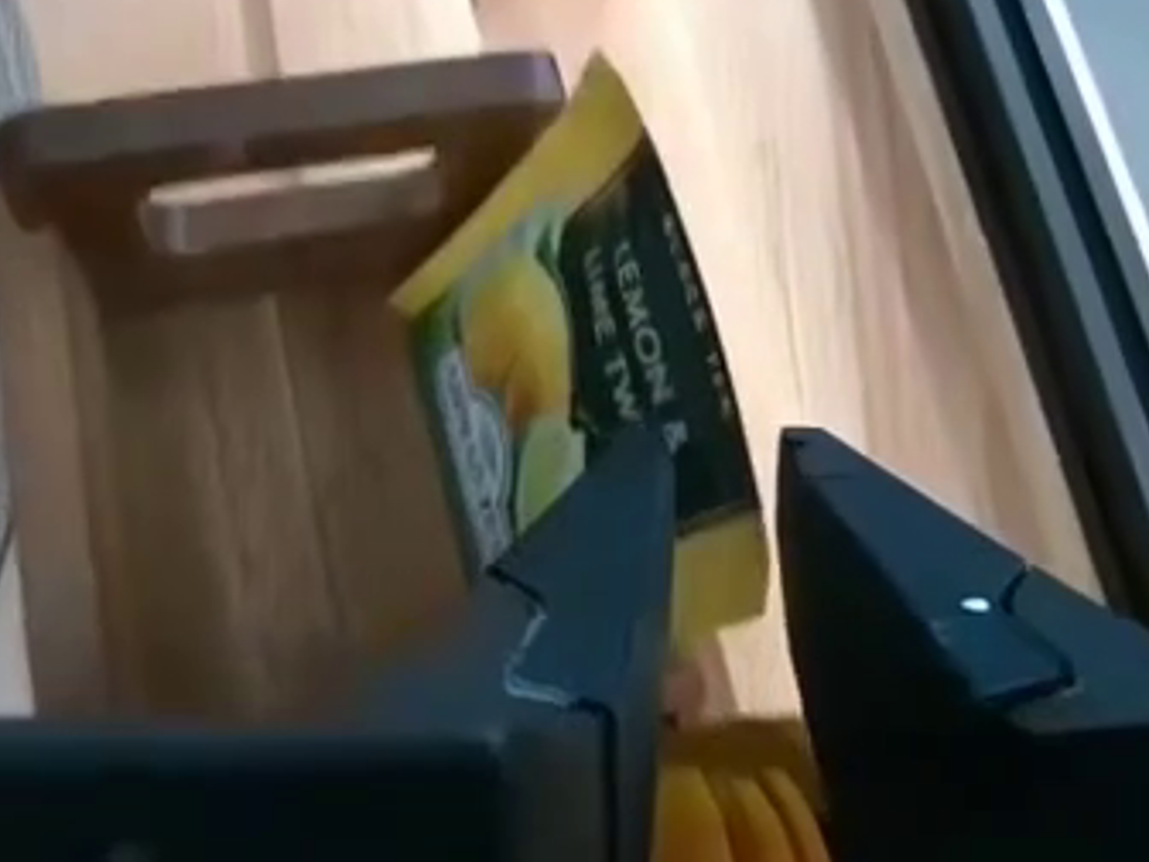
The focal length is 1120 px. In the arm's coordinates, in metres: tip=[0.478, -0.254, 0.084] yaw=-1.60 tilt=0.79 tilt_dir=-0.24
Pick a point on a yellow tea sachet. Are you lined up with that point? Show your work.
Yellow tea sachet: pixel (569, 340)
Going straight down, the gripper lands at: (726, 509)
Error right in the picture ≈ -0.015 m
Error up in the picture ≈ 0.023 m
Picture right, in the arm's axes = (cos(yaw), sin(yaw)) = (cos(-1.60), sin(-1.60)) = (-0.029, -1.000)
Picture up, in the arm's axes = (-sin(yaw), cos(yaw)) = (1.000, -0.029)
Move = error right · picture right + error up · picture up = -0.015 · (-0.029, -1.000) + 0.023 · (1.000, -0.029) = (0.023, 0.014) m
Goal = tip + move = (0.478, -0.254) + (0.023, 0.014) = (0.501, -0.240) m
Length of the move = √(0.023² + 0.014²) = 0.027 m
Lined up (within 0.02 m)? 0.027 ≥ 0.02, so no
